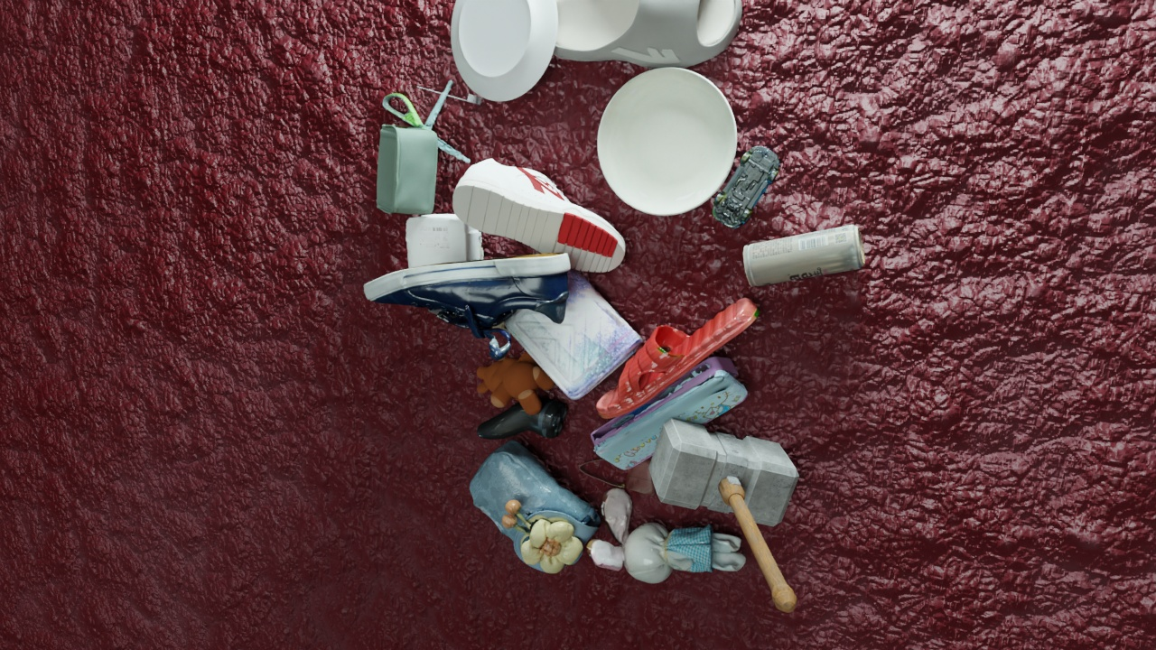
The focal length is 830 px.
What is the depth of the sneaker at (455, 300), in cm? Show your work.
Opposite edges: (364, 291), (570, 270)
Actual size parallel to the image plane ≈ 27.6 cm
Size in the image = √((570 - 364)² + (291 - 270)²) = 207 px
Depth = focal length × actual size / size in the image = 830 × 27.6 / 207 = 110.7 cm
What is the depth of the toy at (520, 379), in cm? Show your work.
Opposite edges: (477, 385), (554, 385)
Actual size parallel to the image plane ≈ 10.9 cm
Size in the image = 554 - 477 = 77 px
Depth = focal length × actual size / size in the image = 830 × 10.9 / 77 = 117.5 cm
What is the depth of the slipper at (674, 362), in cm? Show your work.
Opposite edges: (596, 409), (747, 297)
Actual size parallel to the image plane ≈ 24.2 cm
Size in the image = √((747 - 596)² + (409 - 297)²) = 188 px
Depth = focal length × actual size / size in the image = 830 × 24.2 / 188 = 106.8 cm
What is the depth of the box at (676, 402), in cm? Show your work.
Opposite edges: (598, 455), (736, 371)
Actual size parallel to the image plane ≈ 21.3 cm
Size in the image = √((736 - 598)² + (455 - 371)²) = 162 px
Depth = focal length × actual size / size in the image = 830 × 21.3 / 162 = 109.1 cm
